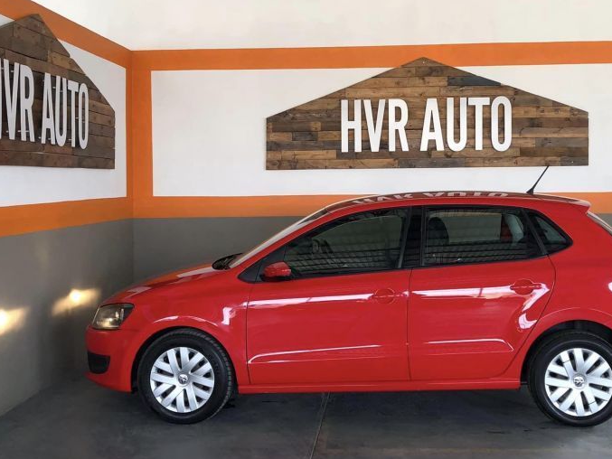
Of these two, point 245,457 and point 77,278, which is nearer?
point 245,457

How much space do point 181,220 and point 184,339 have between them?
9.58 ft

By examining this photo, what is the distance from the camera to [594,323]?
15.2ft

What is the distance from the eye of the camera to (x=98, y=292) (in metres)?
6.67

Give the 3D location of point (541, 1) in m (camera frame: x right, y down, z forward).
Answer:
(2.40, -2.33, 7.28)

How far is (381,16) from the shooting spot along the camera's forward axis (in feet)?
24.2

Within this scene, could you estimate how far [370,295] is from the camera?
15.1 feet

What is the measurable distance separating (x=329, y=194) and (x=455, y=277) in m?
2.91

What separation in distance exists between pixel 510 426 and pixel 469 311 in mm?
838

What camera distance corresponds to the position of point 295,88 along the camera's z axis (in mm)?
7356

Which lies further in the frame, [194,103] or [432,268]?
[194,103]

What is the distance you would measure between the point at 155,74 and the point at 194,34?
23.3 inches

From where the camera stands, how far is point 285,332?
464cm

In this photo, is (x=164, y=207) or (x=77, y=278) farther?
(x=164, y=207)

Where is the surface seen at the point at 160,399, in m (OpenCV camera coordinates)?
(-0.97, 1.13, 4.75)

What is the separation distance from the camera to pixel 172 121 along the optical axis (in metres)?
7.47

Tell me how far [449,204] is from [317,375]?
144 centimetres

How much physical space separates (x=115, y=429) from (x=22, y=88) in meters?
2.54

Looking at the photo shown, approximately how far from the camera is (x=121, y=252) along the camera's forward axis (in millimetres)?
7222

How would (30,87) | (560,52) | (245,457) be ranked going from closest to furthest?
(245,457) < (30,87) < (560,52)

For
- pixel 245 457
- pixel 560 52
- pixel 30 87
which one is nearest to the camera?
pixel 245 457

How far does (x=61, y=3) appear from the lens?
7.63m

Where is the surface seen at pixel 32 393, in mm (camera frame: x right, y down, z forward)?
(-2103, 1259, 5478)
